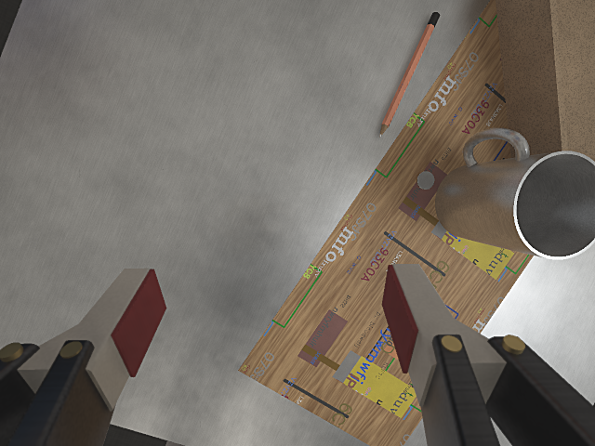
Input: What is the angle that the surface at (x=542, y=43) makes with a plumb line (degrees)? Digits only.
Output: 0
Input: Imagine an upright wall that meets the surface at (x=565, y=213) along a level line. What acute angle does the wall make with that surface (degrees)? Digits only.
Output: 0
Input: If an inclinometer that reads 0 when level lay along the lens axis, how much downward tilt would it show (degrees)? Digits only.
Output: 81
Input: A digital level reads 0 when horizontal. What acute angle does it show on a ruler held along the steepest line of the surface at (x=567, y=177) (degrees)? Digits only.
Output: 90
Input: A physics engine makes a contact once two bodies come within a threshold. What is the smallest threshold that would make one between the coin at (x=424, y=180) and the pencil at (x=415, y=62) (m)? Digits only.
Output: 0.06
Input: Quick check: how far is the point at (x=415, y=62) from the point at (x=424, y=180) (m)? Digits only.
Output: 0.13
